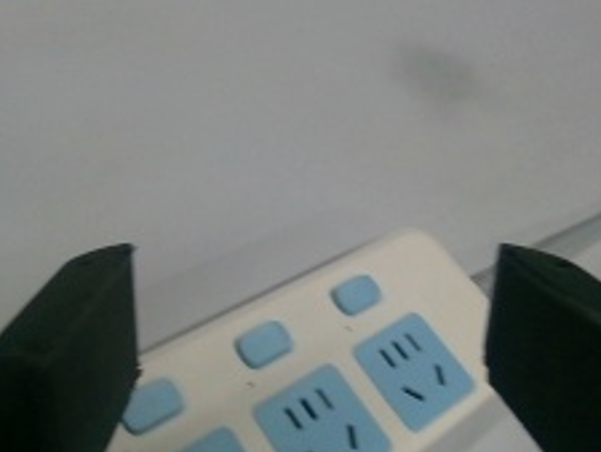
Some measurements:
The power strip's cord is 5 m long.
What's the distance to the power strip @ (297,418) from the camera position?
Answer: 0.178 m
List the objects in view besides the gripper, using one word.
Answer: Powerstrip
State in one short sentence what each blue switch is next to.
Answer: Each blue switch is next to a blue socket on the power strip.
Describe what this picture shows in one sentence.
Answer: A white power strip with light blue sockets and switches lies against a plain pale grey background, with two dark gripper fingers at the left and right edges.
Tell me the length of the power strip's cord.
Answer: 5 m
